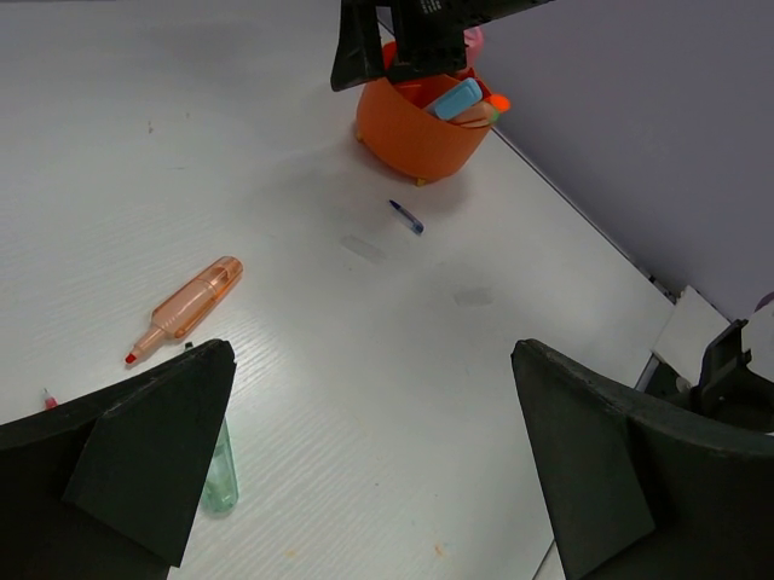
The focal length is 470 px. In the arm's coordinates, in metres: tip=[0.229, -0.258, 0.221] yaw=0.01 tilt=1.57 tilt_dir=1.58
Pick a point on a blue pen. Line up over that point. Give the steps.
Blue pen: pixel (415, 224)
Where the gripper would land: (254, 511)
Gap right in the image ≈ 0.120 m
Gap up in the image ≈ 0.304 m
Image right, in the arm's axes = (cos(yaw), sin(yaw)) = (cos(0.01), sin(0.01)) = (1.000, 0.010)
Image up, in the arm's axes = (-sin(yaw), cos(yaw)) = (-0.010, 1.000)
Move = gap right × image right + gap up × image up = 0.120 × (1.000, 0.010) + 0.304 × (-0.010, 1.000) = (0.117, 0.305) m
Target = tip + move = (0.229, -0.258) + (0.117, 0.305) = (0.346, 0.047) m
Distance to move = √(0.117² + 0.305²) = 0.327 m
Lined up before the move (within 0.02 m)? 0.327 ≥ 0.02, so no
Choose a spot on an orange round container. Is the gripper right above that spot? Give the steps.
Orange round container: pixel (417, 144)
Where the gripper would land: (254, 511)
Gap right in the image ≈ 0.098 m
Gap up in the image ≈ 0.359 m
Image right, in the arm's axes = (cos(yaw), sin(yaw)) = (cos(0.01), sin(0.01)) = (1.000, 0.010)
Image up, in the arm's axes = (-sin(yaw), cos(yaw)) = (-0.010, 1.000)
Move = gap right × image right + gap up × image up = 0.098 × (1.000, 0.010) + 0.359 × (-0.010, 1.000) = (0.094, 0.360) m
Target = tip + move = (0.229, -0.258) + (0.094, 0.360) = (0.323, 0.102) m
Distance to move = √(0.094² + 0.360²) = 0.372 m
Lined up (within 0.02 m)? 0.372 ≥ 0.02, so no
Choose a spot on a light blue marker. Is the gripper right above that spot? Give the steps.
Light blue marker: pixel (457, 99)
Where the gripper would land: (254, 511)
Gap right in the image ≈ 0.115 m
Gap up in the image ≈ 0.365 m
Image right, in the arm's axes = (cos(yaw), sin(yaw)) = (cos(0.01), sin(0.01)) = (1.000, 0.010)
Image up, in the arm's axes = (-sin(yaw), cos(yaw)) = (-0.010, 1.000)
Move = gap right × image right + gap up × image up = 0.115 × (1.000, 0.010) + 0.365 × (-0.010, 1.000) = (0.111, 0.366) m
Target = tip + move = (0.229, -0.258) + (0.111, 0.366) = (0.340, 0.108) m
Distance to move = √(0.111² + 0.366²) = 0.382 m
Lined up (within 0.02 m)? 0.382 ≥ 0.02, so no
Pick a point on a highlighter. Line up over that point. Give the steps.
Highlighter: pixel (191, 302)
Where the gripper would land: (254, 511)
Gap right in the image ≈ -0.072 m
Gap up in the image ≈ 0.134 m
Image right, in the arm's axes = (cos(yaw), sin(yaw)) = (cos(0.01), sin(0.01)) = (1.000, 0.010)
Image up, in the arm's axes = (-sin(yaw), cos(yaw)) = (-0.010, 1.000)
Move = gap right × image right + gap up × image up = -0.072 × (1.000, 0.010) + 0.134 × (-0.010, 1.000) = (-0.073, 0.133) m
Target = tip + move = (0.229, -0.258) + (-0.073, 0.133) = (0.156, -0.125) m
Distance to move = √((-0.073)² + 0.133²) = 0.152 m
Lined up before the move (within 0.02 m)? 0.152 ≥ 0.02, so no
